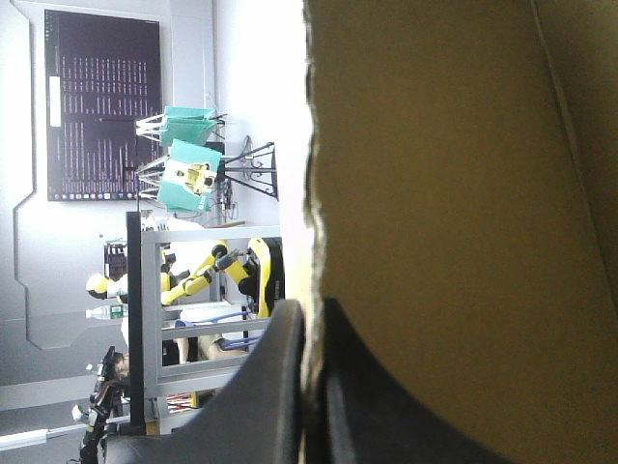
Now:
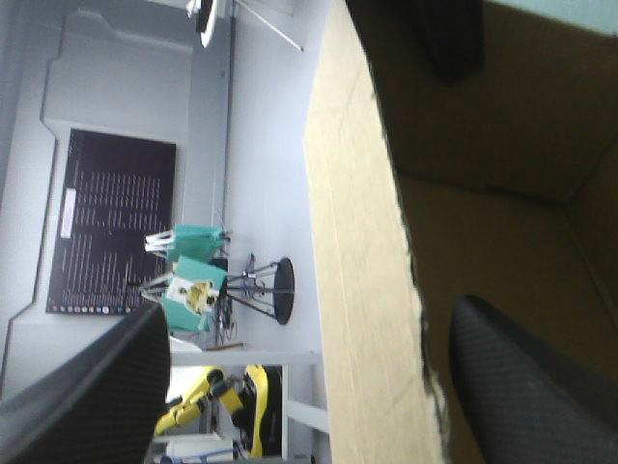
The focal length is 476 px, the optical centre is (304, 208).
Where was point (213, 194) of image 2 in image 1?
[203, 75]
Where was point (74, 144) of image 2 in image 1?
[51, 27]
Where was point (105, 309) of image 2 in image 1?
[107, 195]
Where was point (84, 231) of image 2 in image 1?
[74, 119]
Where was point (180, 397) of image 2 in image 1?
[187, 271]
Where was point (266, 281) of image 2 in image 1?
[264, 161]
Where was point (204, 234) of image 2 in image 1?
[196, 116]
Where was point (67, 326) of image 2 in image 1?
[71, 212]
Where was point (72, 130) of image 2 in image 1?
[46, 11]
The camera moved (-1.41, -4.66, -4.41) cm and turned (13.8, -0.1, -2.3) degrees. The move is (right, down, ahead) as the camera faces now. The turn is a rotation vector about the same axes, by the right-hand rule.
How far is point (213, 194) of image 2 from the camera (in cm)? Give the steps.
Match in image 1: (203, 75)
Lens distortion: small
Without the rotation = (203, 75) rotated by (-13.8, 0.1, 2.3) degrees = (211, 189)
Parallax in y = 189 - 194 = -5 px, too small to triangulate
Estimated depth ~ 548.3 cm
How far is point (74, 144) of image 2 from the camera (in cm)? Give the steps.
Match in image 1: (51, 27)
Lens distortion: small
Without the rotation = (51, 27) rotated by (-13.8, 0.1, 2.3) degrees = (72, 140)
Parallax in y = 140 - 144 = -4 px, too small to triangulate
Estimated depth ~ 531.9 cm
